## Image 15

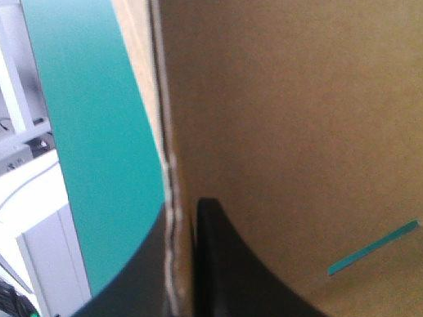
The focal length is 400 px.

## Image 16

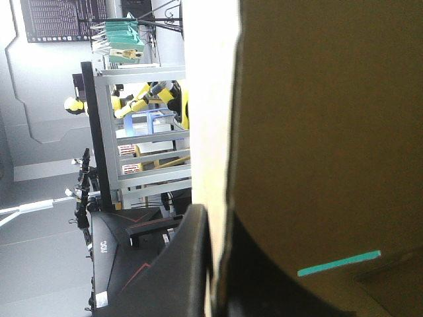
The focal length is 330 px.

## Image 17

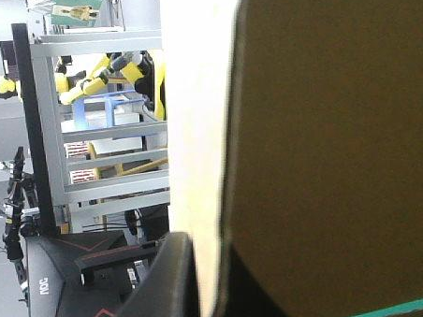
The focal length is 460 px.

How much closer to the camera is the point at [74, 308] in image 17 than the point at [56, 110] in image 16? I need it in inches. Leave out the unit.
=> 58.1
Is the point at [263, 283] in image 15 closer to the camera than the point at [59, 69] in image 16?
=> yep
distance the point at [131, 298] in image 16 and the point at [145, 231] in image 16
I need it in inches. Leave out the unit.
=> 143.7
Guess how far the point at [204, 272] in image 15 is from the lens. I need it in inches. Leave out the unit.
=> 3.6
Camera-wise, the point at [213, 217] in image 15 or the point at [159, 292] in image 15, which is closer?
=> point at [159, 292] in image 15
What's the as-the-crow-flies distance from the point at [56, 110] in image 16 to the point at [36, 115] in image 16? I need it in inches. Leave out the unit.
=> 9.7
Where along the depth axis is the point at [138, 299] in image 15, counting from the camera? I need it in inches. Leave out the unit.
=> 2.8
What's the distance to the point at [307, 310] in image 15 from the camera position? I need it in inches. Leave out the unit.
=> 2.7
